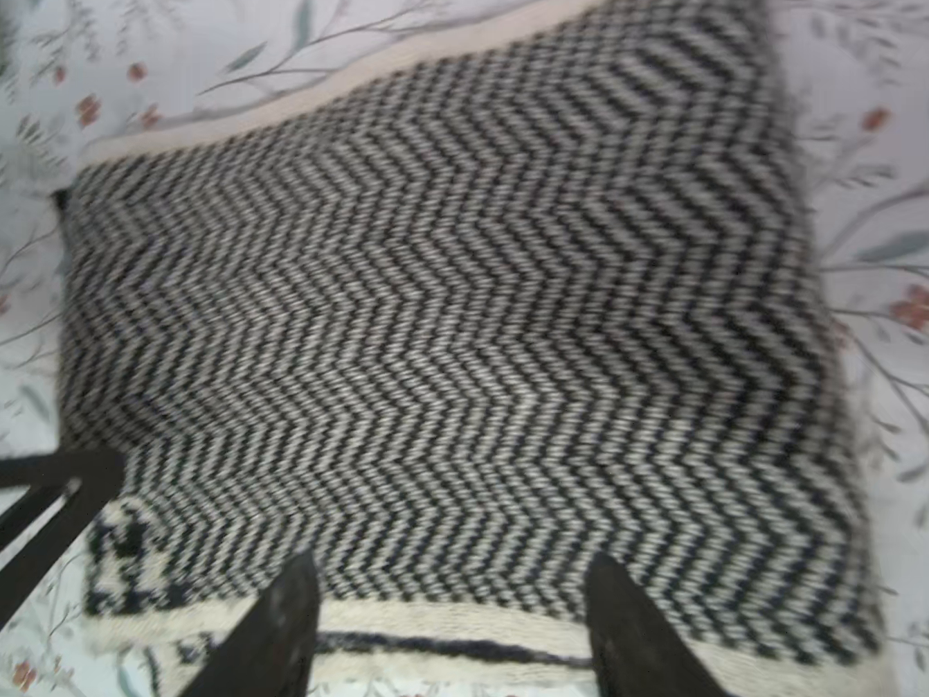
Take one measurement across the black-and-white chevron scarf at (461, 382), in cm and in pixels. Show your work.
True size ~ 33.7 cm
Edge pixels: (72, 447), (828, 322)
Apparent size = sqrt((828 - 72)**2 + (447 - 322)**2) = 766 px
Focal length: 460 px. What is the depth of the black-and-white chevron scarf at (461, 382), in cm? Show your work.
Depth = focal length * true size / apparent size = 460 * 33.7 / 766 = 20.2 cm
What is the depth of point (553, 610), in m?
0.186
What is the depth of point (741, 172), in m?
0.167
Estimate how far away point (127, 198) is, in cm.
24.1
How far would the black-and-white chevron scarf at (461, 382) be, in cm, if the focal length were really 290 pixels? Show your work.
Depth = focal length * true size / apparent size = 290 * 33.7 / 766 = 12.8 cm
